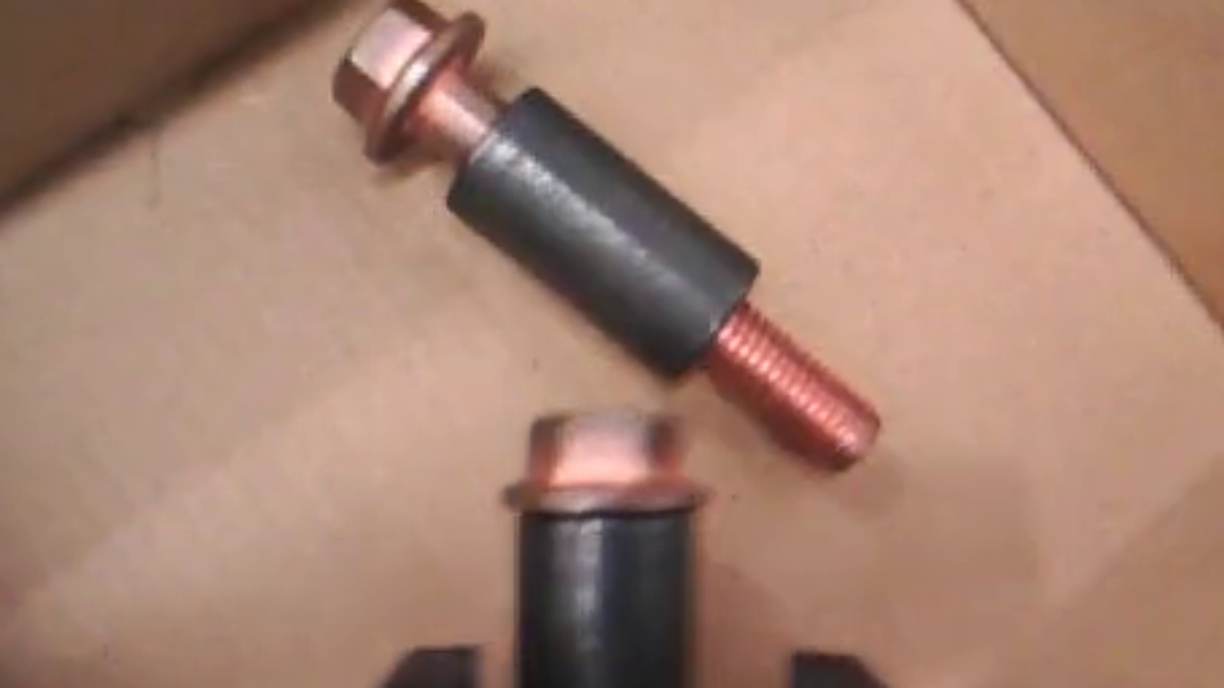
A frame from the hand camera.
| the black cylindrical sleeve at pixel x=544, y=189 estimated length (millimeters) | 31 |
